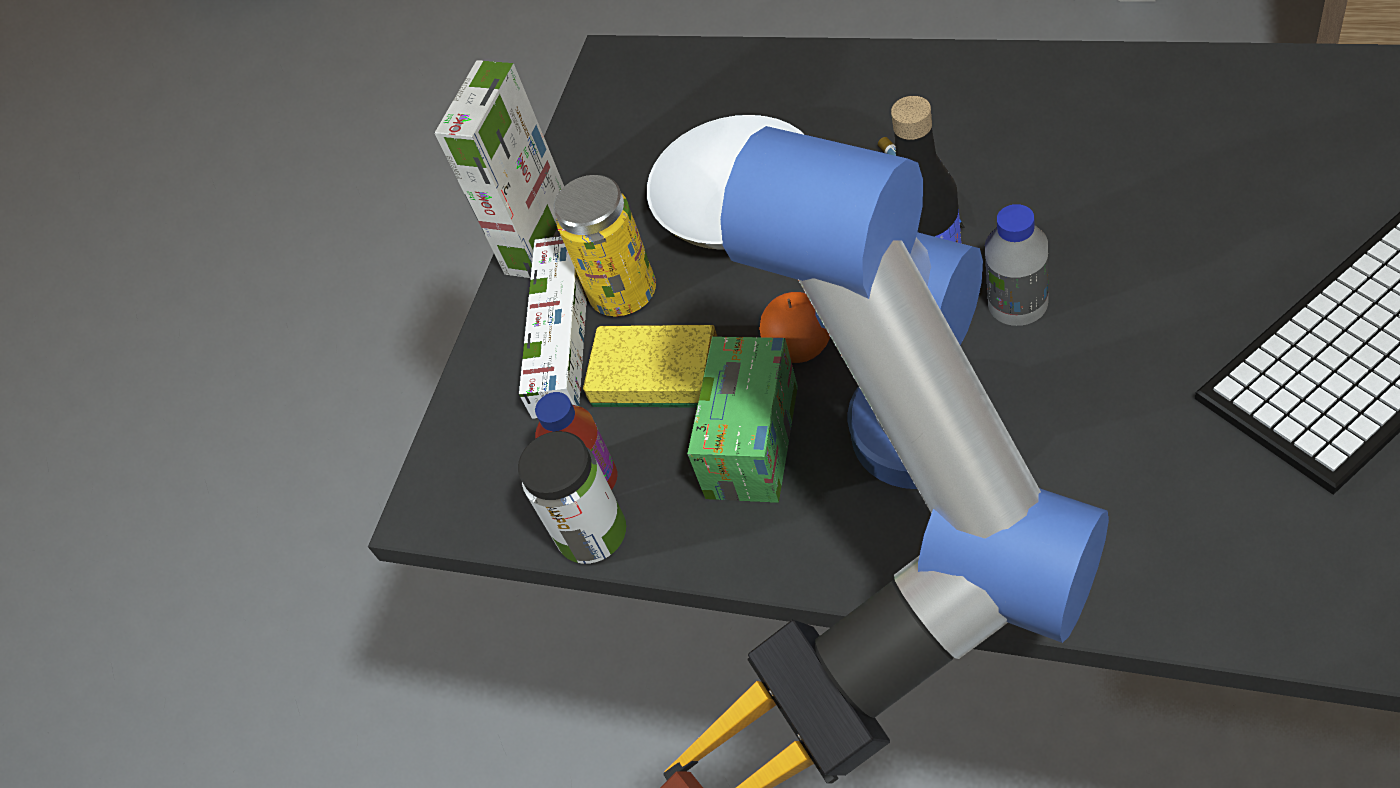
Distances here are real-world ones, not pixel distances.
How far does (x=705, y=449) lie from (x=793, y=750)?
0.955 ft

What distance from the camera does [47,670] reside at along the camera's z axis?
7.749 feet

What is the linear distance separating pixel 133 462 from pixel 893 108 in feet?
6.585

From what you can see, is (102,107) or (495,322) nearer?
(495,322)

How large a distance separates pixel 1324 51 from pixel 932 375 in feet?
2.418

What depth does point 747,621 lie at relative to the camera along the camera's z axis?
2.140 meters

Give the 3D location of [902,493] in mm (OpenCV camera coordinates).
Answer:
(166, 82, 1120)

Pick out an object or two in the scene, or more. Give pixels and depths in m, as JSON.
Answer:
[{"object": "sponge", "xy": [648, 365], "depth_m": 1.215}, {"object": "box", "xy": [502, 163], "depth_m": 1.241}]

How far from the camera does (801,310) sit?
1.179 meters

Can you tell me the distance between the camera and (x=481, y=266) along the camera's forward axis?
8.879 feet

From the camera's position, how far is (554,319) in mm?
1253

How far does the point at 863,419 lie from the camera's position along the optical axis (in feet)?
3.699

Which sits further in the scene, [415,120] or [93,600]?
[415,120]

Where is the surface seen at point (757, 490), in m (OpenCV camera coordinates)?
(0.048, 0.080, 1.128)

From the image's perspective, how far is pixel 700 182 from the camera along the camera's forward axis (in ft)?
4.457

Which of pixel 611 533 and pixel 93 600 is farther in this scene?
pixel 93 600

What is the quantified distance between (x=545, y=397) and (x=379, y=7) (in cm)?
244.2

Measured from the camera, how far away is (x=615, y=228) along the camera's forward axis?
3.945ft
